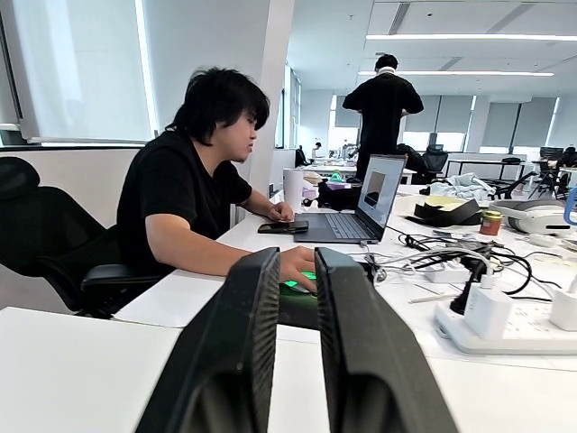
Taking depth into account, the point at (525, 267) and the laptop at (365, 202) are 47.1 cm apart.
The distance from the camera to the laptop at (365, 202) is 95.5 cm.
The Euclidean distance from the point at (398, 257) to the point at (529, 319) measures 30.1 cm.
